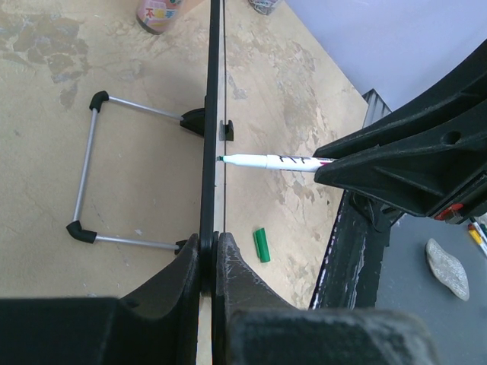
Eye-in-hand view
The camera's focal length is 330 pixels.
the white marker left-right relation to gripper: right
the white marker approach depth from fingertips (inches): 3.1
